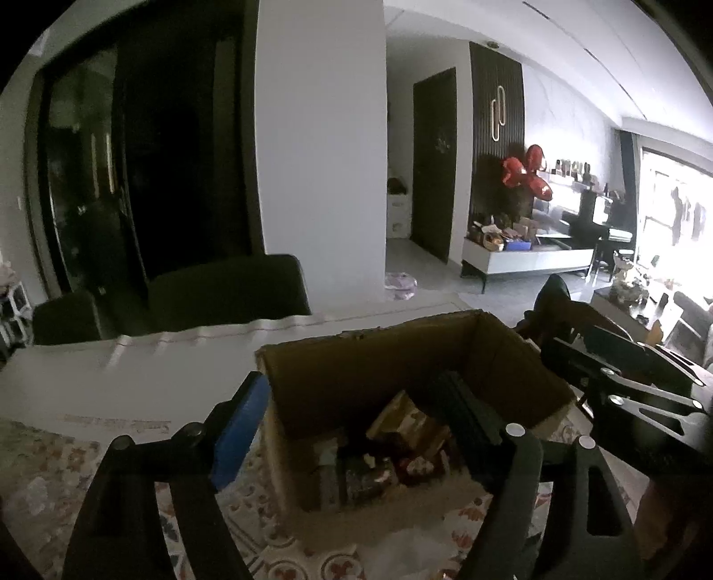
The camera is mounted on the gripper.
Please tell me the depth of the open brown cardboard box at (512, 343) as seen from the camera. roughly 234 mm
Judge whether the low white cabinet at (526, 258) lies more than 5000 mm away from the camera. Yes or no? no
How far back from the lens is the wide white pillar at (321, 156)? roughly 1082 mm
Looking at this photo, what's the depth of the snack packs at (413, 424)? roughly 263 mm
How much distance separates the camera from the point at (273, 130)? roughly 968 mm
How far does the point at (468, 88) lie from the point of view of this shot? roughly 1710 mm
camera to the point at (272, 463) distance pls roughly 133 mm
